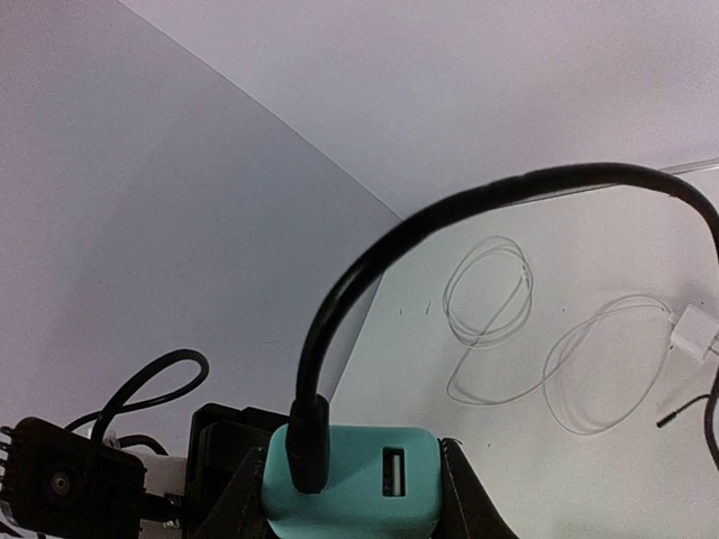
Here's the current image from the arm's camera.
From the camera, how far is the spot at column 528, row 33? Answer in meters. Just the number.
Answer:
0.348
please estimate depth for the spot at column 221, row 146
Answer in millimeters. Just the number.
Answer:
614
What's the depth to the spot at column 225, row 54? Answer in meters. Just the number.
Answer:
0.562
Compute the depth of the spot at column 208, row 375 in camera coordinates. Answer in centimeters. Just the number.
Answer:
56.9
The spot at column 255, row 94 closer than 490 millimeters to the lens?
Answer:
No
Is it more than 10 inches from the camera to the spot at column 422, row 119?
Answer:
Yes
